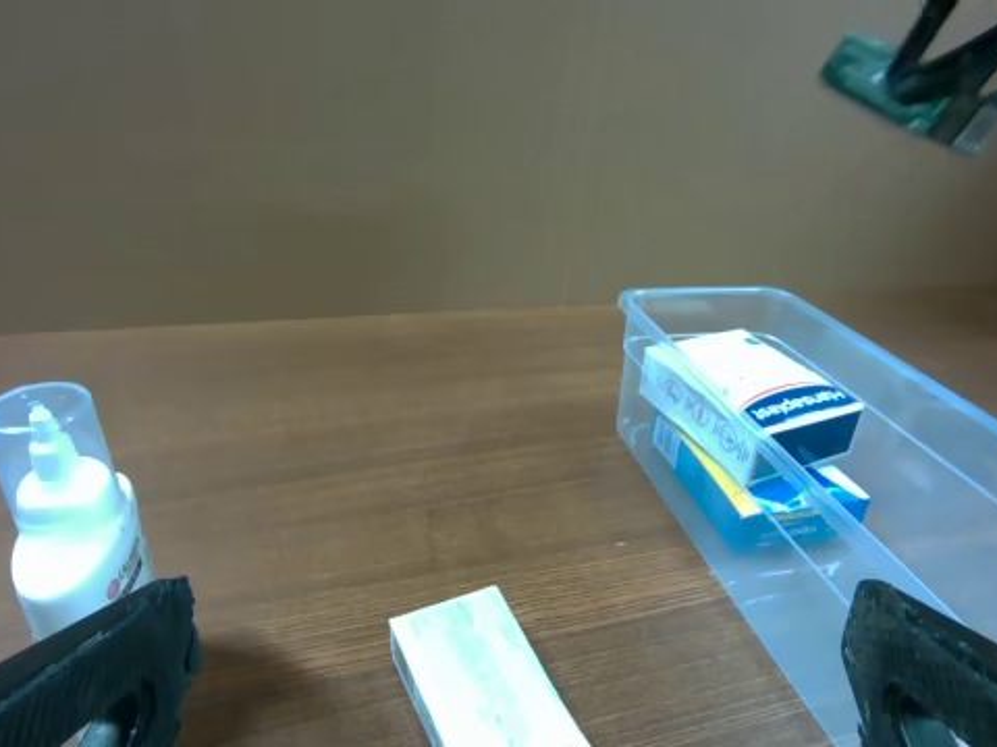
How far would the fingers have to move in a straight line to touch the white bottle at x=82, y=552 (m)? The gap is 0.180 metres.
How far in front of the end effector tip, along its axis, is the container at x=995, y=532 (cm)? I'd say 18.7 centimetres.
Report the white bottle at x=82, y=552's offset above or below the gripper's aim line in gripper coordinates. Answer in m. Shift 0.070 metres down.
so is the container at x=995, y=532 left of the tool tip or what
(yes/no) No.
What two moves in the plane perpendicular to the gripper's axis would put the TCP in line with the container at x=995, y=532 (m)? You'd move 0.228 metres right and 0.138 metres down.
